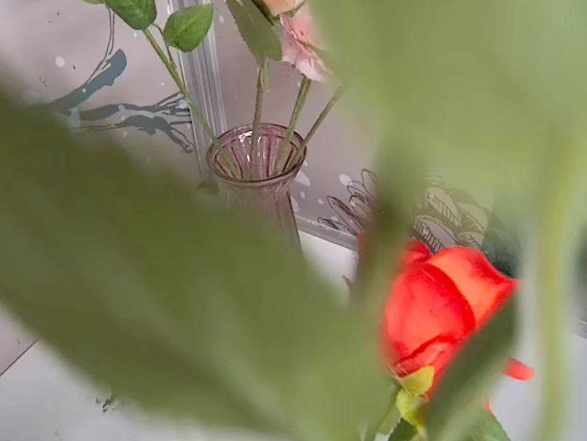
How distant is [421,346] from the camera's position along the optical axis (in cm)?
18.2

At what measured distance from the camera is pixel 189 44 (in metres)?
0.429

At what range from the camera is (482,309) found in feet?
0.593

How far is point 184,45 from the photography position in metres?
0.429

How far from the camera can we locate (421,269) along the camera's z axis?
0.590 ft

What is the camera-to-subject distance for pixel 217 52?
2.309 ft

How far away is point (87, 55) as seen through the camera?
22.43 inches

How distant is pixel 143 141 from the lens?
2.241 ft

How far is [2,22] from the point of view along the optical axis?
0.474 meters
